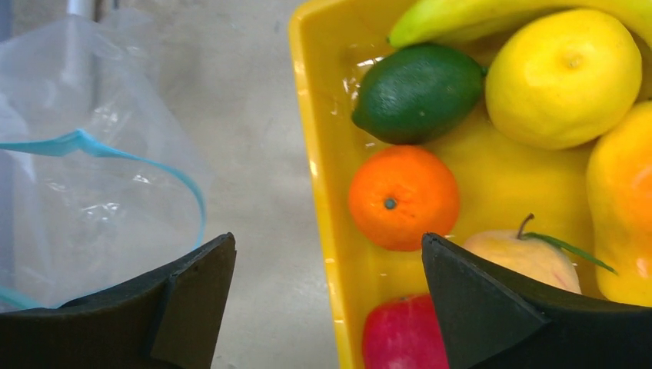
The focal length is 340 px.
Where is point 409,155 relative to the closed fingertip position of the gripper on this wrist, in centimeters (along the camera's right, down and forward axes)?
(5.1, -4.8, 6.6)

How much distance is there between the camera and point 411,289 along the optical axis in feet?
0.898

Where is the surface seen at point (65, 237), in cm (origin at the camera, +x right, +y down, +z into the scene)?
(-37.8, 6.8, 46.7)

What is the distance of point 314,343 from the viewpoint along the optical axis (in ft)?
1.033

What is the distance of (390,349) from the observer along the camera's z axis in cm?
21.6

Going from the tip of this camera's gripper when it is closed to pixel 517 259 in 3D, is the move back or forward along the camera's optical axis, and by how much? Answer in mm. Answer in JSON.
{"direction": "forward", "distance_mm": 34}

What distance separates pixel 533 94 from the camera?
7.03 inches

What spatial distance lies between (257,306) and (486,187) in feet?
0.800

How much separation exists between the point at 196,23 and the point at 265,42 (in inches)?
3.78

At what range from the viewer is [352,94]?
0.285 m

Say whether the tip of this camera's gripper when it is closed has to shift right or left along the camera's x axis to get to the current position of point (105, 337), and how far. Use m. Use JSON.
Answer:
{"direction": "left", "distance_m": 0.042}

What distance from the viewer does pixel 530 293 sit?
8.0cm

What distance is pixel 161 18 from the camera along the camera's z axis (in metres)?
0.378

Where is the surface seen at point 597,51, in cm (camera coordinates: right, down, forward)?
(13.1, -6.8, 16.3)

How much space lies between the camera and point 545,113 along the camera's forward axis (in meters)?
0.179

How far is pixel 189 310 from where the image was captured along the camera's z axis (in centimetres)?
10.1

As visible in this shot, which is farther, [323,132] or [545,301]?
[323,132]

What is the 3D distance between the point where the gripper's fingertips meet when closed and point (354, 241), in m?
0.120

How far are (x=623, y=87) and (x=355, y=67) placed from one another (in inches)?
7.17

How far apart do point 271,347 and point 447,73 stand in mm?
295

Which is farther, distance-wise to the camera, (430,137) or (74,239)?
(74,239)

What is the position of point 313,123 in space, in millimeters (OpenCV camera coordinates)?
(-13, -46, 236)

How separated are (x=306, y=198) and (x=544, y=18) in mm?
218

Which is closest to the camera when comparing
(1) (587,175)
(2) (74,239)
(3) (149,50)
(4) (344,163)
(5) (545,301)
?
(5) (545,301)

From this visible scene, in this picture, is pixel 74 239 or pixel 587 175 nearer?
pixel 587 175

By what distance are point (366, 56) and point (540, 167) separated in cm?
15.9

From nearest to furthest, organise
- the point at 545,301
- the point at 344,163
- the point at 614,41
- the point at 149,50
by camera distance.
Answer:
the point at 545,301
the point at 614,41
the point at 344,163
the point at 149,50
